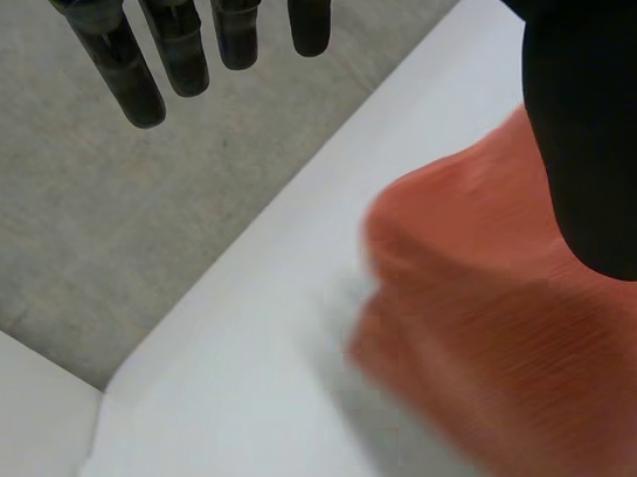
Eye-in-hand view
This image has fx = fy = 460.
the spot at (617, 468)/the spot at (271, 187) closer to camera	The spot at (617, 468).
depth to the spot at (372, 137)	20.6 inches.
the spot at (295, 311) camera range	14.4 inches.
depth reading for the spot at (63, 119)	21.5 inches.
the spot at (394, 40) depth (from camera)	25.9 inches.
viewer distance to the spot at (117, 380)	23.5 inches.
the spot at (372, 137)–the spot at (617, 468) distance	16.9 inches.
